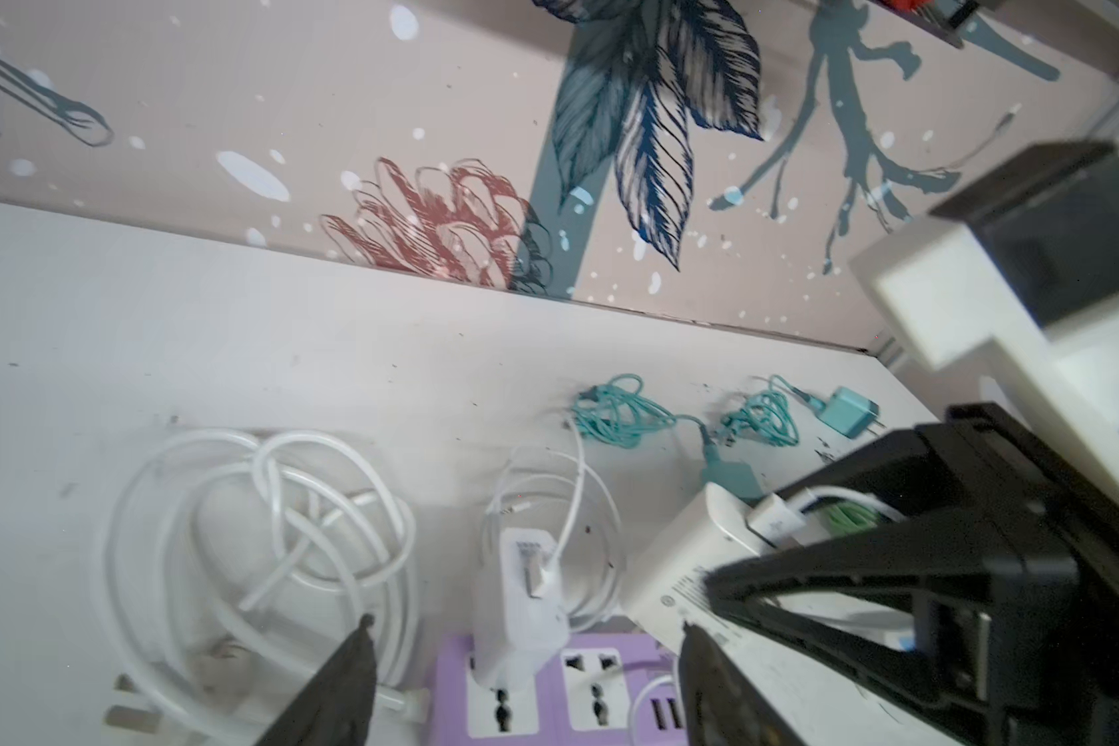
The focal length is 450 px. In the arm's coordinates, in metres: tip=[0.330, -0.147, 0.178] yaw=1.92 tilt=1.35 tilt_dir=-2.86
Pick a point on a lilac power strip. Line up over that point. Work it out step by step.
Lilac power strip: pixel (493, 734)
Spot straight below the gripper: below the picture
Error right in the picture: about 0.028 m
Error up in the picture: about 0.021 m
Picture right, in the arm's axes = (cos(yaw), sin(yaw)) = (cos(1.92), sin(1.92)) = (-0.342, 0.940)
Picture up, in the arm's axes = (-sin(yaw), cos(yaw)) = (-0.940, -0.342)
Move = error right * picture right + error up * picture up = 0.028 * (-0.342, 0.940) + 0.021 * (-0.940, -0.342) = (-0.029, 0.019) m
Target = tip + move = (0.330, -0.147) + (-0.029, 0.019) = (0.301, -0.128) m
Distance to move = sqrt((-0.029)^2 + 0.019^2) = 0.035 m
Lined up before moving (within 0.02 m)? 0.035 >= 0.02, so no
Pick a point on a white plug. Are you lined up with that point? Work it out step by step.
White plug: pixel (520, 623)
Spot straight below the gripper: below the picture
Error right in the picture: about 0.024 m
Error up in the picture: about 0.043 m
Picture right, in the arm's axes = (cos(yaw), sin(yaw)) = (cos(1.92), sin(1.92)) = (-0.342, 0.940)
Picture up, in the arm's axes = (-sin(yaw), cos(yaw)) = (-0.940, -0.342)
Move = error right * picture right + error up * picture up = 0.024 * (-0.342, 0.940) + 0.043 * (-0.940, -0.342) = (-0.049, 0.008) m
Target = tip + move = (0.330, -0.147) + (-0.049, 0.008) = (0.281, -0.139) m
Distance to move = sqrt((-0.049)^2 + 0.008^2) = 0.050 m
Lined up (within 0.02 m)? 0.050 >= 0.02, so no
